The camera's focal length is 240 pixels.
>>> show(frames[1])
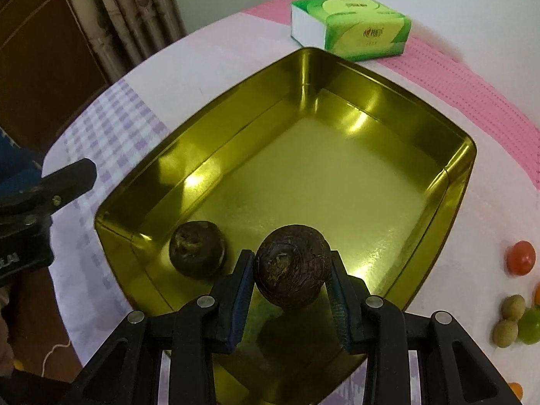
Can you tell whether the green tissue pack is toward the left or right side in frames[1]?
Right.
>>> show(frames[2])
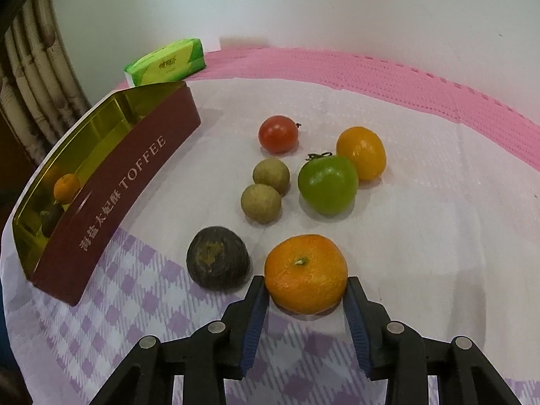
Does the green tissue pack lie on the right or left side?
Left.
